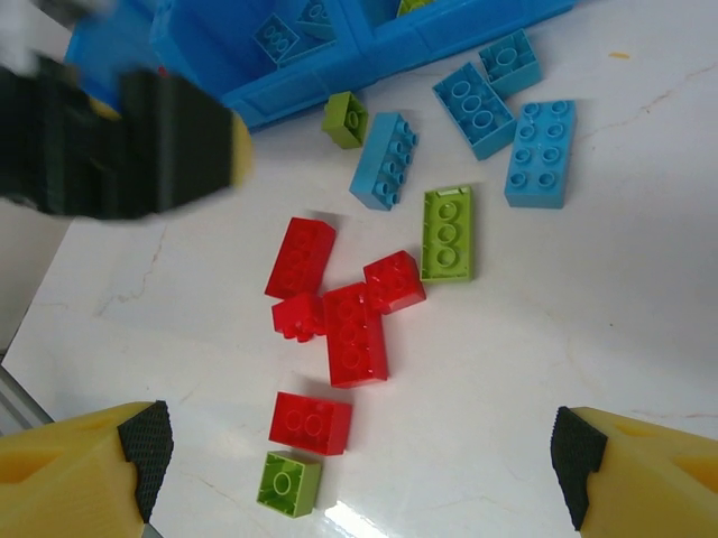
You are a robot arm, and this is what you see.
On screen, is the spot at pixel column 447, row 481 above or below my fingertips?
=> The spot at pixel column 447, row 481 appears below the fingertips in the image.
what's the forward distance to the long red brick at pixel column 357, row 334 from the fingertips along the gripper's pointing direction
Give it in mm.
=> Estimated 165 mm.
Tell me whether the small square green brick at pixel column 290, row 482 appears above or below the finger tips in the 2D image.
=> In the 2D image, the small square green brick at pixel column 290, row 482 is below the finger tips.
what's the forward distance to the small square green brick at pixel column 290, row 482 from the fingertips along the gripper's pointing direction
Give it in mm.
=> Estimated 115 mm.
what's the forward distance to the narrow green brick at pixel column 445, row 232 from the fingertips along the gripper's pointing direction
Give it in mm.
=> Estimated 201 mm.
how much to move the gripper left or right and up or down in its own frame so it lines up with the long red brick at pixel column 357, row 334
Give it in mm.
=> To line the gripper up with the long red brick at pixel column 357, row 334 in its own frame, it should move 3 mm left and 92 mm down.
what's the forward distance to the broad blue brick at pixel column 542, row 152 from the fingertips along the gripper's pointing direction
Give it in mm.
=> Estimated 194 mm.
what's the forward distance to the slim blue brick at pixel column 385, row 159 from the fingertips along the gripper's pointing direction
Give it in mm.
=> Estimated 237 mm.
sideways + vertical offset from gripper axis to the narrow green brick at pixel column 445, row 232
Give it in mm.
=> The gripper should go 55 mm right and 36 mm down.
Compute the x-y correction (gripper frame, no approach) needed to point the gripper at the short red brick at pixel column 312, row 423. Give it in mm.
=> To line the gripper up with the short red brick at pixel column 312, row 423 in its own frame, it should move 31 mm left and 141 mm down.
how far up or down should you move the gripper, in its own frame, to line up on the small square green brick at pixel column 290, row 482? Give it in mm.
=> Move 170 mm down.
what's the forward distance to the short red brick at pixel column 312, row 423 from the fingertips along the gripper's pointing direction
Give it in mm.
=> Estimated 137 mm.
